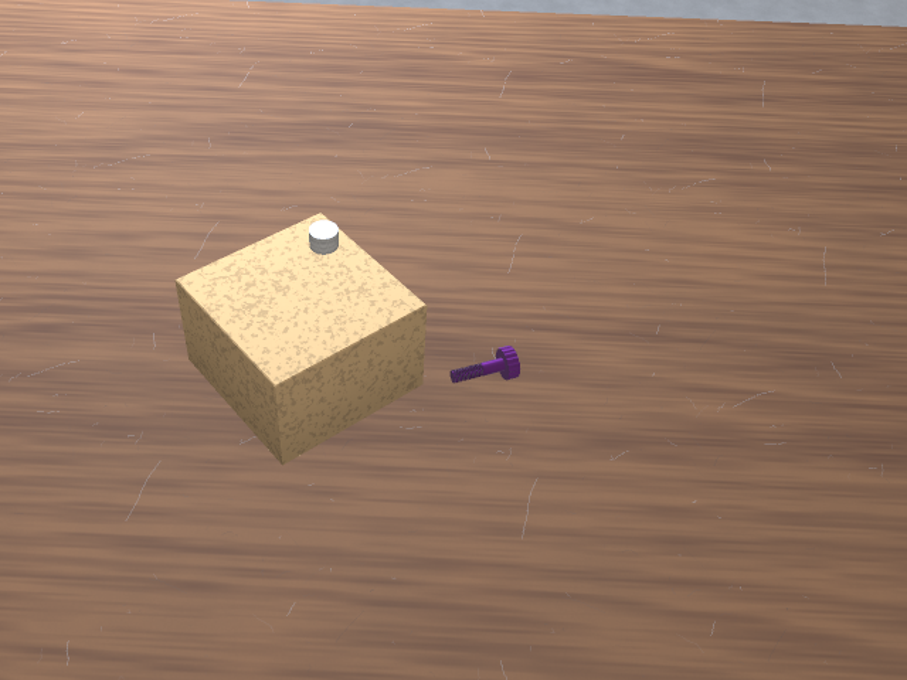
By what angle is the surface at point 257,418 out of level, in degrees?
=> 90°
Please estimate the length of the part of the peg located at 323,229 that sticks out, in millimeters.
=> 9 millimeters
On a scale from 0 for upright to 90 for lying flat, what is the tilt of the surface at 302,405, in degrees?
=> 0°
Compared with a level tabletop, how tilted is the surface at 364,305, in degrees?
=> 0°
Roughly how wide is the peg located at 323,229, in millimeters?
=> 12 millimeters
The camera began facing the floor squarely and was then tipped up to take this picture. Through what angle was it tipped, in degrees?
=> 45°
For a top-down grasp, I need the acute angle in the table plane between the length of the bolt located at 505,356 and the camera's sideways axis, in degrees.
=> 22°
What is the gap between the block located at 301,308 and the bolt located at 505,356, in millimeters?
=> 11 millimeters
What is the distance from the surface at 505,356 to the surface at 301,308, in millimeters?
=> 92 millimeters
